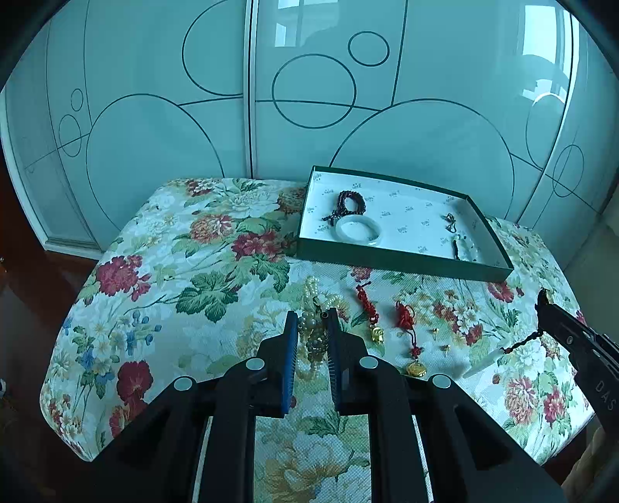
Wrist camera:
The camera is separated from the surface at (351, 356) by 8 cm.
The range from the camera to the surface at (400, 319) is 24 cm.
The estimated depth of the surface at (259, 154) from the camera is 44 cm.
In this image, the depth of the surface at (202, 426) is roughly 6 cm.
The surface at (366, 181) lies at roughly 42 cm from the camera.
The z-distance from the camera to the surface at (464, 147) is 38 cm.
